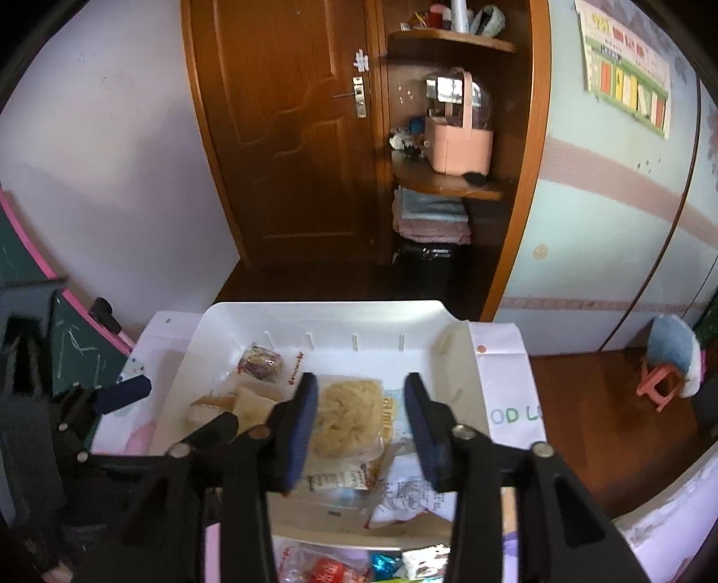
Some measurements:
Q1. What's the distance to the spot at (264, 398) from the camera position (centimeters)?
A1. 25.3 centimeters.

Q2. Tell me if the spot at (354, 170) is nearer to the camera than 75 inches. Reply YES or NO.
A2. YES.

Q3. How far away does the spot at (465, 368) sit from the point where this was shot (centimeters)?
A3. 26.2 centimeters.

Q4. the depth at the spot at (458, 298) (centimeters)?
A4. 109.6 centimeters.

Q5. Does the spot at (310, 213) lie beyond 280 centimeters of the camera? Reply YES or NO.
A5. NO.

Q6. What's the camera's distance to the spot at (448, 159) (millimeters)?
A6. 661 millimeters.

